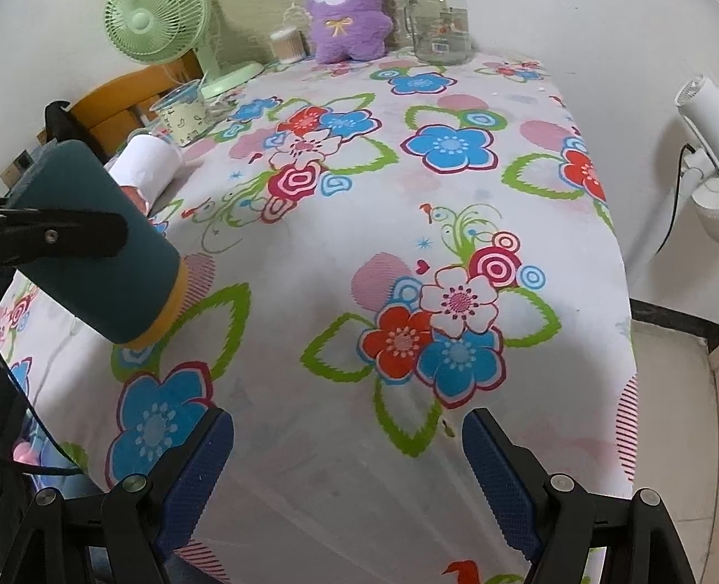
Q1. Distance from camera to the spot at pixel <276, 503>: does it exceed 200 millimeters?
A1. No.

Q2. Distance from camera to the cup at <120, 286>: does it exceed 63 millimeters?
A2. Yes.

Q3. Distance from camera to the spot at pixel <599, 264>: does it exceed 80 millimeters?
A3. Yes.

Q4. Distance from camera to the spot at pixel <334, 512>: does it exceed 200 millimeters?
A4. No.

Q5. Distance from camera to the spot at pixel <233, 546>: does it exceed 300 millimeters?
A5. No.

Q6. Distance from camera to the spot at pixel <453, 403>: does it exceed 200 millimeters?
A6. No.

